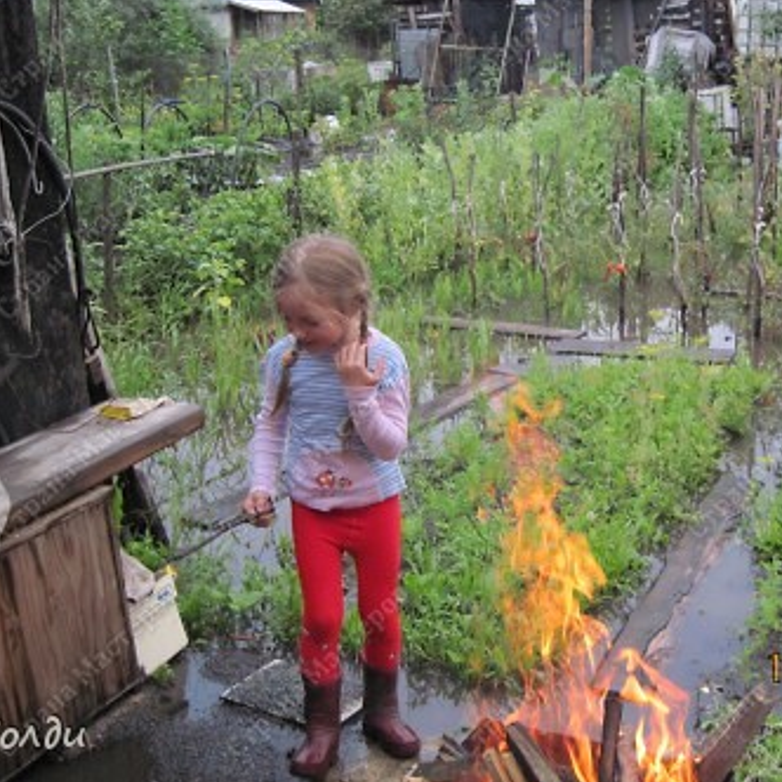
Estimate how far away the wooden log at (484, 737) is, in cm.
350.6
